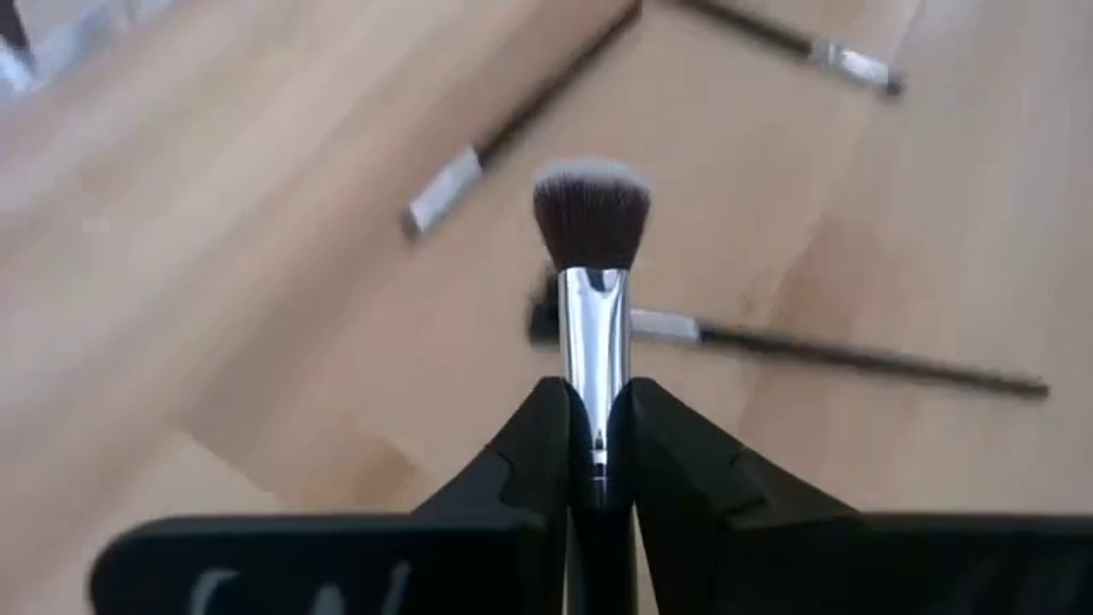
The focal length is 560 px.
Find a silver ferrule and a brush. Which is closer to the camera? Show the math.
Silver ferrule: pixel (593, 289), depth ≈ 10.9 cm
Brush: pixel (658, 325), depth ≈ 16.9 cm
Comparison: 10.9 < 16.9
Closer: silver ferrule
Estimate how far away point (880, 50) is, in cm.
22.4
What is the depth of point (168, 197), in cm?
18.3
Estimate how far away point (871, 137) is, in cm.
20.4
